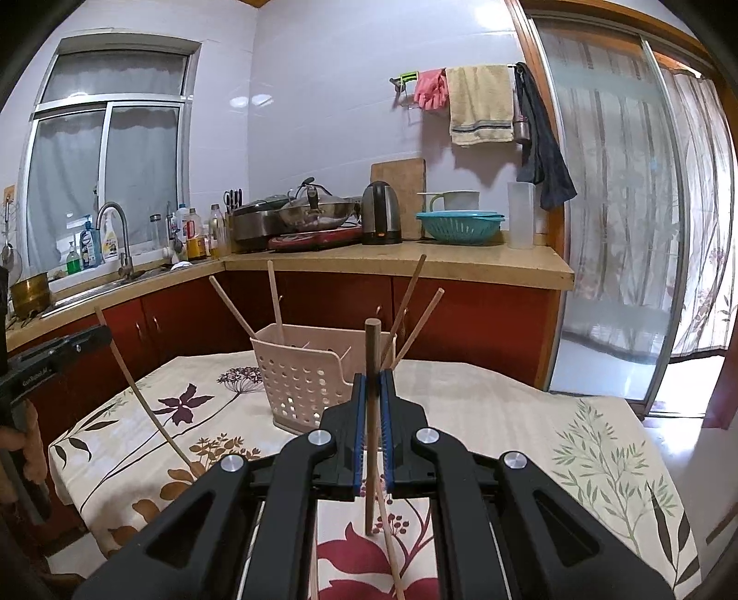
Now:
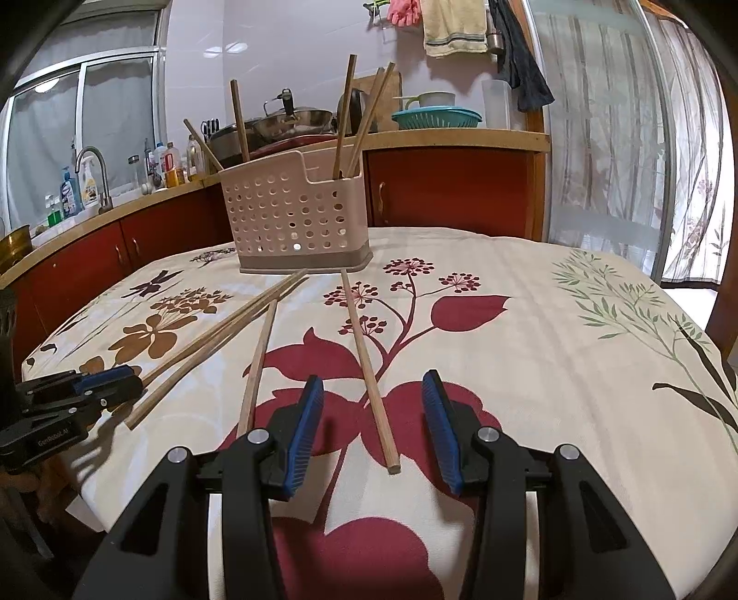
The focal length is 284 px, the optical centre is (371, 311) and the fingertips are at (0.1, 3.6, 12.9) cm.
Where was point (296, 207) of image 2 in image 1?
[331, 398]
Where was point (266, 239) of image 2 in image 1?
[301, 413]
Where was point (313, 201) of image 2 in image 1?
[347, 396]
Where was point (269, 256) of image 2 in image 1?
[303, 425]
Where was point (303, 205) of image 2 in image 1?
[338, 398]
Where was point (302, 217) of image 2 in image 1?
[337, 406]
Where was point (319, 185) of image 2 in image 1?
[354, 386]
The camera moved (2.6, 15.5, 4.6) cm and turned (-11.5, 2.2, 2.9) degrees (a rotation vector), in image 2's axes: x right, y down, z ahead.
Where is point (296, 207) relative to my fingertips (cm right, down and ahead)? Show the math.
Same point in image 1: (331, 398)
Lens distortion: too large to triangulate
Depth ≈ 29.3 cm
Right of the camera ≈ -8.4 cm
Down from the camera ≈ -11.6 cm
Offset = (right, down, depth) - fingertips = (-8.4, -11.6, 29.3) - (0.1, 3.6, 12.9) = (-8.5, -15.2, 16.4) cm
Is that point where the fingertips would close? no
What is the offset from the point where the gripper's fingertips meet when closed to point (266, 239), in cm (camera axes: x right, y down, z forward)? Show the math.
Same point in image 1: (301, 413)
Lens distortion: too large to triangulate
Depth ≈ 32.5 cm
Right of the camera ≈ -13.0 cm
Down from the camera ≈ -8.8 cm
Offset = (right, down, depth) - fingertips = (-13.0, -8.8, 32.5) - (0.1, 3.6, 12.9) = (-13.1, -12.4, 19.6) cm
Is that point where the fingertips would close? no
